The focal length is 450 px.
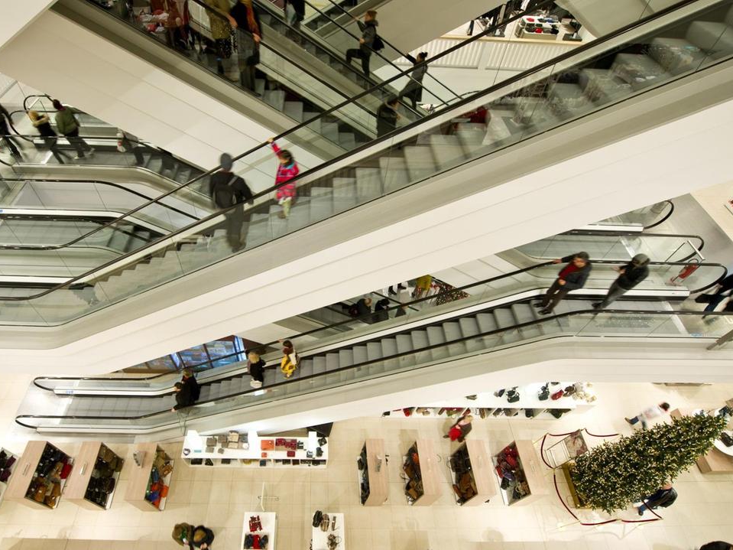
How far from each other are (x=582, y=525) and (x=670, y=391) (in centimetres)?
389

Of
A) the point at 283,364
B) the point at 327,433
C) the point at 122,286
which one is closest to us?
the point at 122,286

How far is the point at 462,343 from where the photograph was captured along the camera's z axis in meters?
7.33

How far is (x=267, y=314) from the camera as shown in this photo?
6.06 metres

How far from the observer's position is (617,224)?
8633mm

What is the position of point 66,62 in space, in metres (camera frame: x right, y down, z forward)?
(-3.95, -2.79, 5.52)

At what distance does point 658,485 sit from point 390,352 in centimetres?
490

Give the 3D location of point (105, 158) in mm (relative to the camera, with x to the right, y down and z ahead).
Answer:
(-5081, -2256, 8228)

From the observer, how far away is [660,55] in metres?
4.44

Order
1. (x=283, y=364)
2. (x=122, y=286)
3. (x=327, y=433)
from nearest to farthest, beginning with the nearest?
(x=122, y=286) < (x=283, y=364) < (x=327, y=433)

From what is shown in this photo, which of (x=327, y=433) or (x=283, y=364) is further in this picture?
(x=327, y=433)

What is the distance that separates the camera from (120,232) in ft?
22.6

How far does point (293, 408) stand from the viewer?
7970mm

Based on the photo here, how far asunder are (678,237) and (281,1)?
313 inches

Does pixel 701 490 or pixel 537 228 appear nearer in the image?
pixel 537 228

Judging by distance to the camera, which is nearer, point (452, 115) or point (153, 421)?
point (452, 115)

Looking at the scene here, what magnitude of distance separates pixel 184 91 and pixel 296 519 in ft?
25.3

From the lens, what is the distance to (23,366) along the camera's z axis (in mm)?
6635

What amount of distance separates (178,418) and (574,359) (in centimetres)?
723

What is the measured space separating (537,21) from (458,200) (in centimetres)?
990

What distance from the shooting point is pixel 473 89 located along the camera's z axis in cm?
1227

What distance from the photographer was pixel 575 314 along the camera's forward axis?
265 inches

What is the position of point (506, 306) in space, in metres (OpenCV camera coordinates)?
(2.32, 0.53, 7.83)
